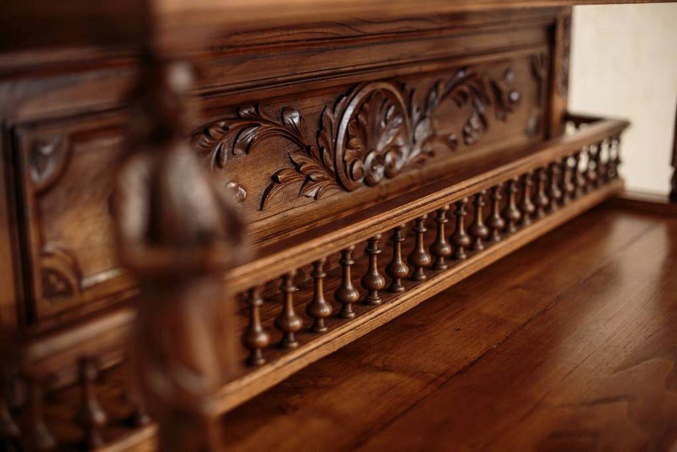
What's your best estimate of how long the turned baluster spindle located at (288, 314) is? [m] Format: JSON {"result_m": 0.07}
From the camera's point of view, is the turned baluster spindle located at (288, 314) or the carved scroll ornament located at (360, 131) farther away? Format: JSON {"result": "carved scroll ornament"}
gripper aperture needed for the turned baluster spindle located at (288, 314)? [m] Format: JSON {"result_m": 0.02}
